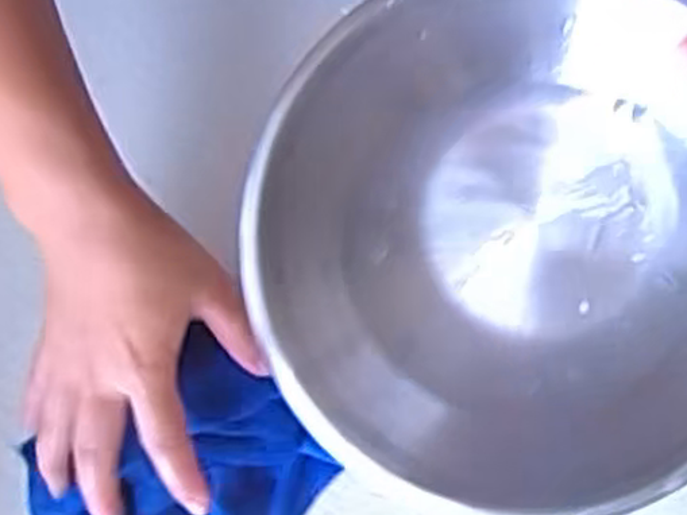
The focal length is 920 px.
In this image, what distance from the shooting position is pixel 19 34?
1.291 feet

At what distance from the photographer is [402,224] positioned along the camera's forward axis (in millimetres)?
424

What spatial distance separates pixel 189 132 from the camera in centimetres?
53.4

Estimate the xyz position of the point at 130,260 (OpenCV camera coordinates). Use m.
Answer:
(-0.091, -0.001, 0.431)

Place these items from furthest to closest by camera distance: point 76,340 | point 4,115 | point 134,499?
point 134,499, point 76,340, point 4,115

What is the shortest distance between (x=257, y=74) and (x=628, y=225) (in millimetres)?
235

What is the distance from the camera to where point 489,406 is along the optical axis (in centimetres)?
42.5

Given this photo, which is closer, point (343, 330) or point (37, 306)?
point (343, 330)

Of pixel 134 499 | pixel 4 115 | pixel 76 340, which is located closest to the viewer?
pixel 4 115

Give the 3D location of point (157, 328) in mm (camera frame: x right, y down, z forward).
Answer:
(-80, 29, 441)

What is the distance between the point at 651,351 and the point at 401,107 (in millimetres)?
155

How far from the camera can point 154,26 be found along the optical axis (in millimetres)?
541

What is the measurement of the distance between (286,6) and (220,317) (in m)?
0.19

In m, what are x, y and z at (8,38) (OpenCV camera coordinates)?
(-0.132, -0.090, 0.391)

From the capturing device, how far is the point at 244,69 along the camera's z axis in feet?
1.75

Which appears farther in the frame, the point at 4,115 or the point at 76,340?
the point at 76,340

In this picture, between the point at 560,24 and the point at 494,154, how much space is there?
0.226 ft

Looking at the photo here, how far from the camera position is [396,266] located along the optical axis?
0.43m

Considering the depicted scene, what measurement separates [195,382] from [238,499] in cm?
7.0

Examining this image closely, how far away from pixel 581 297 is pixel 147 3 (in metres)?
0.30

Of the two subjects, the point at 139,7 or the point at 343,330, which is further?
the point at 139,7

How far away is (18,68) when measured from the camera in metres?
0.40

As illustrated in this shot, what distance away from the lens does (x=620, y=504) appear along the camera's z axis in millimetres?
359
